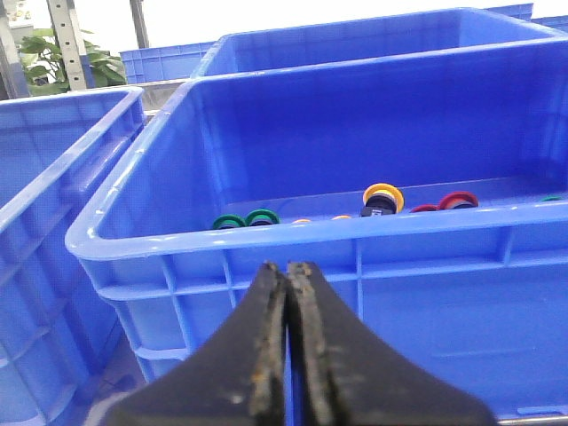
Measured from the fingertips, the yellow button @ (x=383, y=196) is 31 centimetres away.
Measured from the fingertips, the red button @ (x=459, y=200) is 33 centimetres away.
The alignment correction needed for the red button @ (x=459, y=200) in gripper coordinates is 16 centimetres to the right and 7 centimetres down.
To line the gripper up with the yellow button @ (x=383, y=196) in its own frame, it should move 10 centimetres to the right and 7 centimetres down.
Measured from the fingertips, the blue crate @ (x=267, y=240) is 8 centimetres away.
